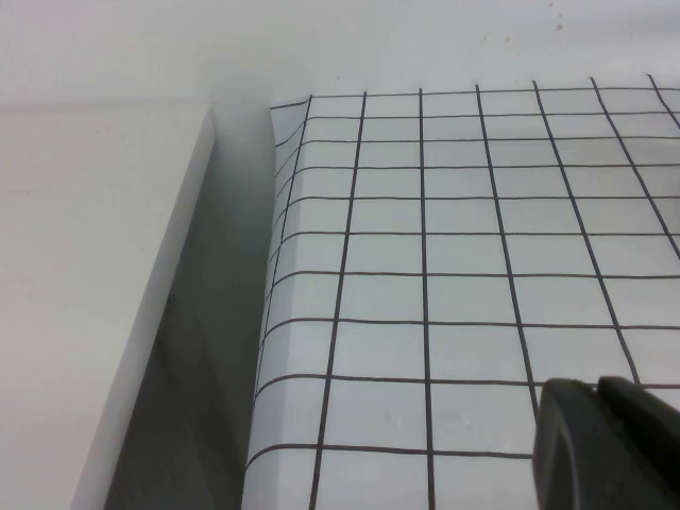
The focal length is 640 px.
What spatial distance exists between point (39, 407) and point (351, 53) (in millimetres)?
385

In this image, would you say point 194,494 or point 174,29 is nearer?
point 174,29

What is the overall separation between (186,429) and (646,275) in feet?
1.666

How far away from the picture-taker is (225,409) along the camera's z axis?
78.8cm

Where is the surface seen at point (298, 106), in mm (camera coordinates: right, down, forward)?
(-34, -147, 581)

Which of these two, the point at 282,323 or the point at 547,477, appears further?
the point at 282,323

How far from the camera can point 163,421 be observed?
670 millimetres

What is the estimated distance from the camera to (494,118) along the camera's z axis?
0.538m

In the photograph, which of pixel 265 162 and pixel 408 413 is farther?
pixel 265 162

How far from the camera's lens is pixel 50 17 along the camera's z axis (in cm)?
54.2

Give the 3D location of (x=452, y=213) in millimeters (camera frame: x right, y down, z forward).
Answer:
(78, -38, 435)

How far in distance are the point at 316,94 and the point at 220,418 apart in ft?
1.325

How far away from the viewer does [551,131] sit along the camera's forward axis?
51.6 cm

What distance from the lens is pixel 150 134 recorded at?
21.74 inches

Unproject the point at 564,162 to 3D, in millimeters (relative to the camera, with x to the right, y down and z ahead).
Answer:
(169, -80, 480)

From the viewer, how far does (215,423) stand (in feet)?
2.491

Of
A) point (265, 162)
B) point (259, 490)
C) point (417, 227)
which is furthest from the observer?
point (265, 162)

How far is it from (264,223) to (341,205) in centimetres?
23.0

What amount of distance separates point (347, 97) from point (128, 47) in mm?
194

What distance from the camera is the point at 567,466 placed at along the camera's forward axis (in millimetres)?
91

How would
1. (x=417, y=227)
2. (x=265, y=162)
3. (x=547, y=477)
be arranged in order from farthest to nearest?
(x=265, y=162) → (x=417, y=227) → (x=547, y=477)

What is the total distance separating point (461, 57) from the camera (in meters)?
0.569

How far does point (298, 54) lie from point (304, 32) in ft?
0.065
